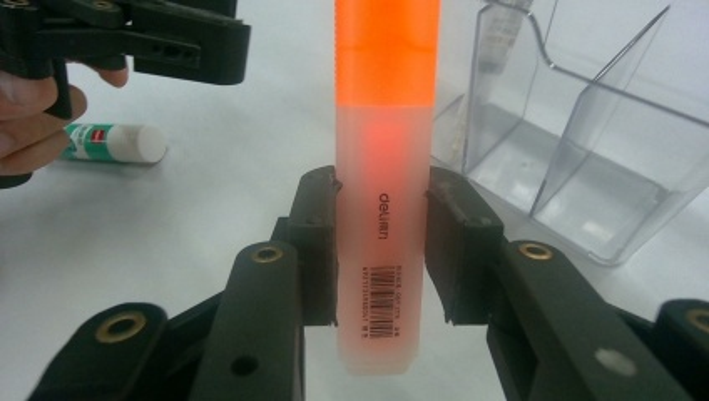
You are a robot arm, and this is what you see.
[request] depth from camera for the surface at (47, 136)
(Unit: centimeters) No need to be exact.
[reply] 19
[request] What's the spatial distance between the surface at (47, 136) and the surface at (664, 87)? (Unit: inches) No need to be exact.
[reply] 11
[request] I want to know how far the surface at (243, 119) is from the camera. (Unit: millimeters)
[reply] 263
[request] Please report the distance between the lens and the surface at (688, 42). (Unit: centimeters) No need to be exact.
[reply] 14
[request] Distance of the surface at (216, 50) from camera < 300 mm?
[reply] yes
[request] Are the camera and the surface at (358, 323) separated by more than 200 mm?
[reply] no
